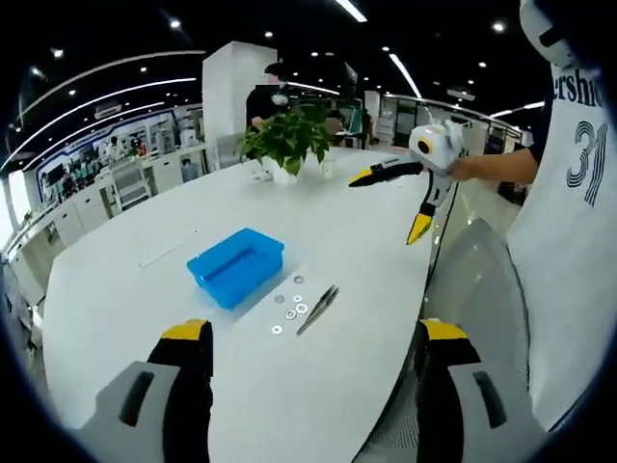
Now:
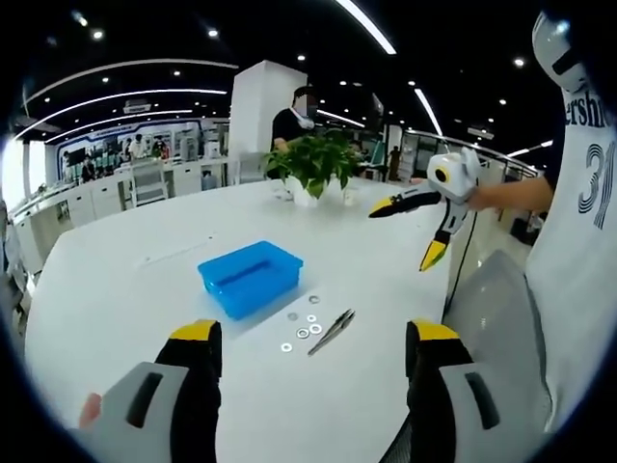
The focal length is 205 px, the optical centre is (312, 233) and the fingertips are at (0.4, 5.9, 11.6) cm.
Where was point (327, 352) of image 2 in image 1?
[314, 331]
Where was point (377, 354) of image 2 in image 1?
[363, 328]
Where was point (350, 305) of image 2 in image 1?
[334, 281]
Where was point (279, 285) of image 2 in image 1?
[264, 270]
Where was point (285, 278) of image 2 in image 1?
[269, 263]
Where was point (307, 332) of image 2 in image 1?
[294, 312]
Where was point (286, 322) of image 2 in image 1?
[274, 305]
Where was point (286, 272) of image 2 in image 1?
[270, 257]
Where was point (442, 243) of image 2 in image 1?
[428, 216]
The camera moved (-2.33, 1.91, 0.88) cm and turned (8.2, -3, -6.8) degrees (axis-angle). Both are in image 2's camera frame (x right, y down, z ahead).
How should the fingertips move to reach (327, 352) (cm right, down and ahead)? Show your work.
Match in image 1: (314, 331)
Lens distortion: too large to triangulate
Depth ≈ 25.9 cm
Right of the camera ≈ 2.0 cm
Down from the camera ≈ 17.1 cm
From the fingertips = (right, down, depth) − fingertips = (2.0, 17.1, 25.9) − (0.4, 5.9, 11.6) = (1.6, 11.2, 14.3) cm
Would the fingertips close on that exact spot? no
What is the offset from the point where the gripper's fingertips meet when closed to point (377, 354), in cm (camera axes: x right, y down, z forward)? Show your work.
Match in image 1: (363, 328)
Lens distortion: too large to triangulate
Depth ≈ 25.5 cm
Right of the camera ≈ 9.6 cm
Down from the camera ≈ 17.9 cm
From the fingertips = (right, down, depth) − fingertips = (9.6, 17.9, 25.5) − (0.4, 5.9, 11.6) = (9.2, 12.0, 13.9) cm
Would the fingertips close on that exact spot? no
